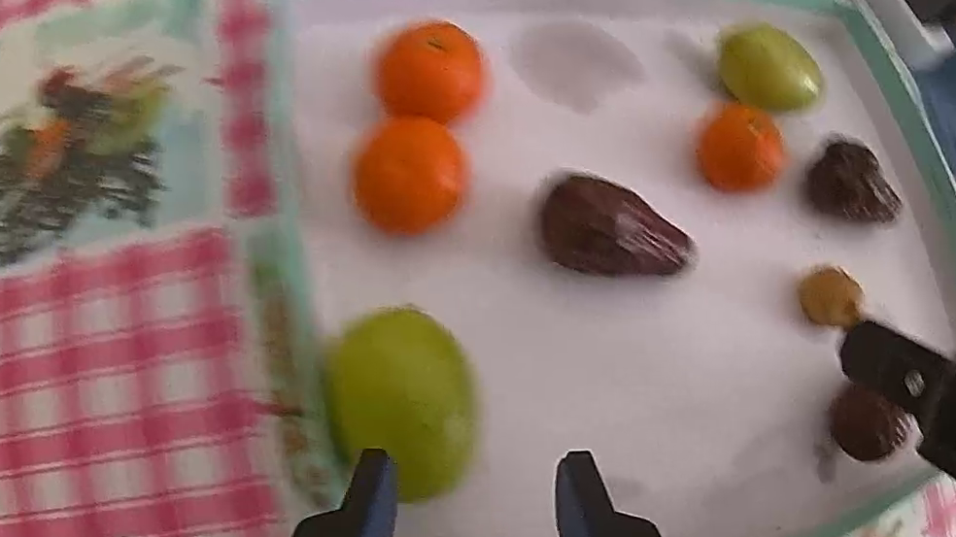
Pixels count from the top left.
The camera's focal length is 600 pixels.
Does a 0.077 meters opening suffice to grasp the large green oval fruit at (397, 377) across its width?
Yes.
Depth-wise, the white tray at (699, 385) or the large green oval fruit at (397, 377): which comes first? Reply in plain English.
Depth-wise, of the white tray at (699, 385) and the large green oval fruit at (397, 377), the nearer is the large green oval fruit.
